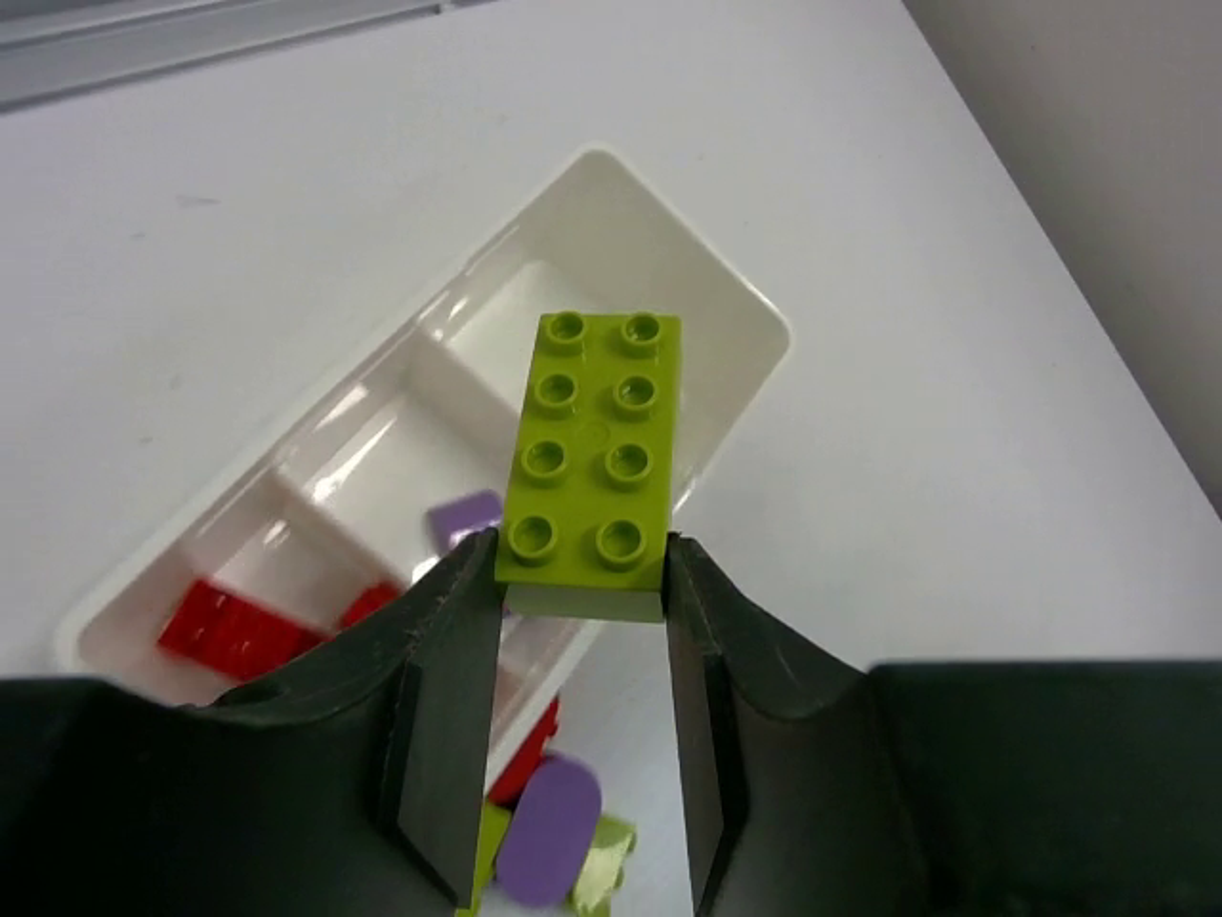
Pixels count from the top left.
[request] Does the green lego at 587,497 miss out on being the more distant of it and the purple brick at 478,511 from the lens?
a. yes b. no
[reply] a.
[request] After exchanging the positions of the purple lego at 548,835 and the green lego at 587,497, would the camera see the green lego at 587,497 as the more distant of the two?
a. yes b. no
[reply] a.
